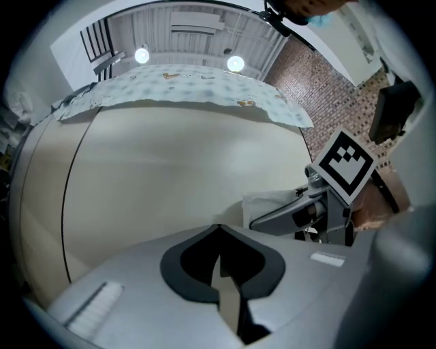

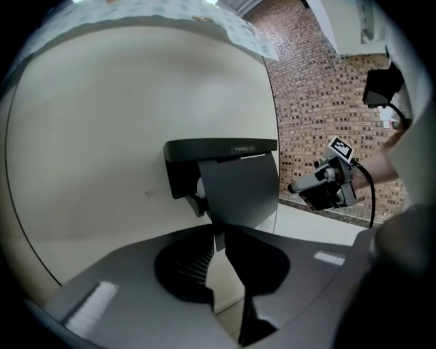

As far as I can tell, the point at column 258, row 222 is 13.7 centimeters from the camera.
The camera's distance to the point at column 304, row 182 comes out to 17.3 centimeters.
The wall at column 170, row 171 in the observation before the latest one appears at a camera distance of 21.6 centimeters.
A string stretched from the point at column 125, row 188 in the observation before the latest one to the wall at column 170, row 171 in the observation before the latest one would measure 11.2 centimeters.
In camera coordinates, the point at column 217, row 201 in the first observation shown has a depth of 21.6 centimeters.
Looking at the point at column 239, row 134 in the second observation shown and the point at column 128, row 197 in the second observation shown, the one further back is the point at column 239, row 134 in the second observation shown.
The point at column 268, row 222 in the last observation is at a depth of 37.6 centimeters.
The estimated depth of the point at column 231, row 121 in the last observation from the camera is 23.0 centimeters.
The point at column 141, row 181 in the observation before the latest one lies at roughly 19.6 centimeters from the camera.
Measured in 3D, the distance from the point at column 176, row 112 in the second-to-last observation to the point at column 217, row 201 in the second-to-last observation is 28.3 centimeters.
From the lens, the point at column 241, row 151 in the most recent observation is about 12.7 centimeters away.
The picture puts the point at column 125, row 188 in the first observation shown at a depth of 18.2 centimeters.
